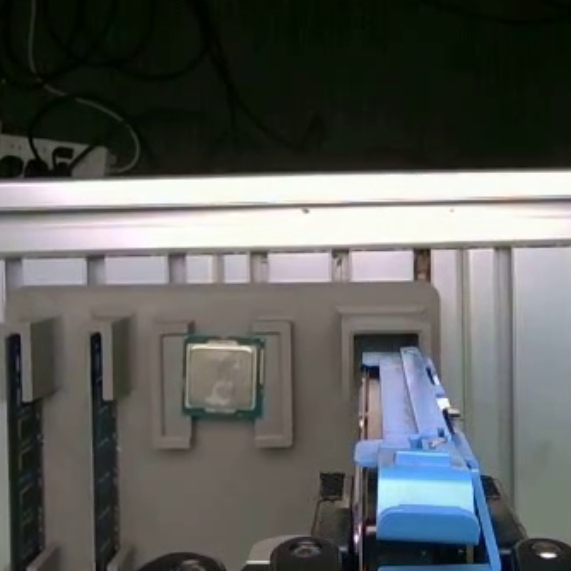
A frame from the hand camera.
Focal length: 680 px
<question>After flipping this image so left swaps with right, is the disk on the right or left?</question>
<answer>Left.</answer>
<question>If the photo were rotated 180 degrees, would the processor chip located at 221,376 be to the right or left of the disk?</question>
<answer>Right.</answer>
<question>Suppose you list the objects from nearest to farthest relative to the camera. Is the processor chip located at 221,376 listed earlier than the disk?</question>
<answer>No.</answer>
